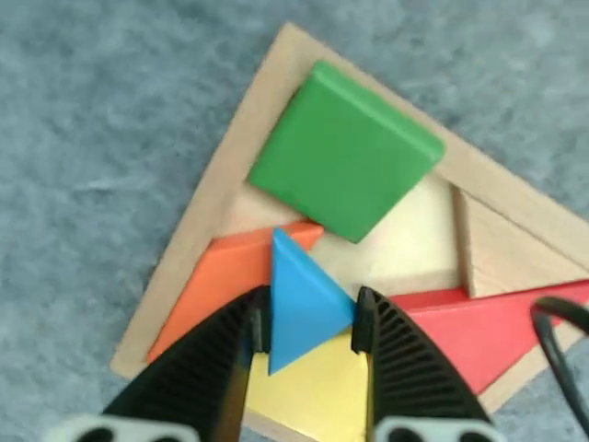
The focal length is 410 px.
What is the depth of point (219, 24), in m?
0.094
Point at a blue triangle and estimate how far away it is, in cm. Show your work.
Pixel: (296, 275)
Endpoints: (270, 301), (353, 303)
Apparent span = √((353 − 270)² + (303 − 301)²) = 83 px
Actual span ≈ 2.4 cm
Depth = focal length × actual span / apparent span = 410 × 2.4 / 83 = 11.9 cm
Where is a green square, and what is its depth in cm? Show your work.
Pixel: (346, 153)
Endpoints: (280, 117), (402, 196)
Apparent span = √((402 − 280)² + (196 − 117)²) = 145 px
Actual span ≈ 3.4 cm
Depth = focal length × actual span / apparent span = 410 × 3.4 / 145 = 9.6 cm
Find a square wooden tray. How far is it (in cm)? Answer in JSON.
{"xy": [276, 65], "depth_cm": 9.2}
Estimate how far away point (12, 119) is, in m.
0.103
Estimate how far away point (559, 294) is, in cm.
11.6
